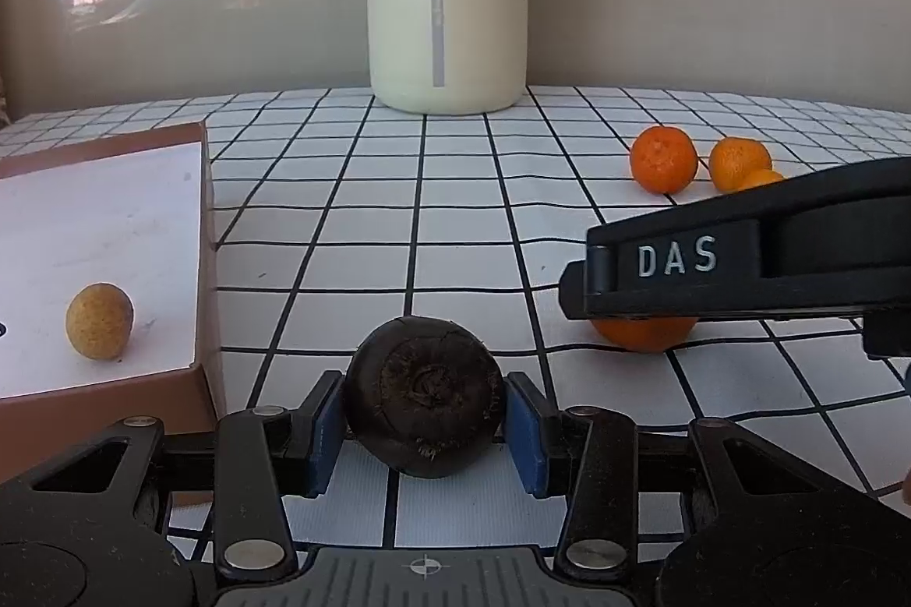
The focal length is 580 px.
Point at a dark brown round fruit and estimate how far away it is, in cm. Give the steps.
Position in the image: (425, 390)
Edges: (351, 360), (495, 431)
Apparent size = sqrt((495 - 351)**2 + (431 - 360)**2) = 161 px
True size ~ 3.9 cm
Distance = focal length * true size / apparent size = 580 * 3.9 / 161 = 14.0 cm
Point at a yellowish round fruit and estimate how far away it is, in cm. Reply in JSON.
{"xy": [100, 322], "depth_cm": 17.6}
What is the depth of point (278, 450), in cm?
9.8
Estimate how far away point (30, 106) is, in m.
0.58
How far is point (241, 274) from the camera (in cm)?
24.3
